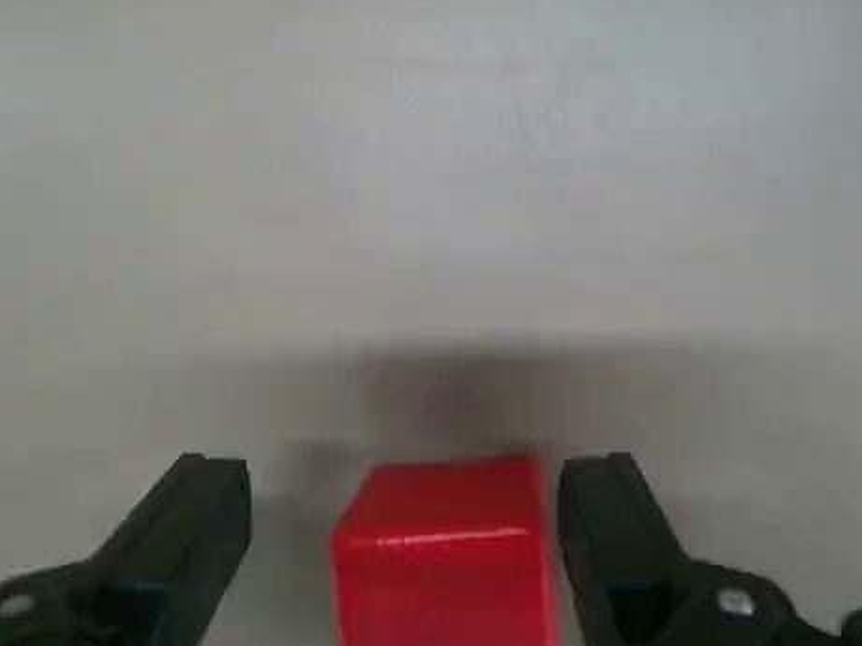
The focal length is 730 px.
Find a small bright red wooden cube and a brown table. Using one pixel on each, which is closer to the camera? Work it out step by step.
Small bright red wooden cube: pixel (445, 564), depth ≈ 15.0 cm
Brown table: pixel (599, 119), depth ≈ 20.2 cm
Depths: 15.0 < 20.2
Closer to the camera: small bright red wooden cube
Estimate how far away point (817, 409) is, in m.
0.197
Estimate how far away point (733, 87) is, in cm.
19.9
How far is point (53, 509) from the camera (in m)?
0.214
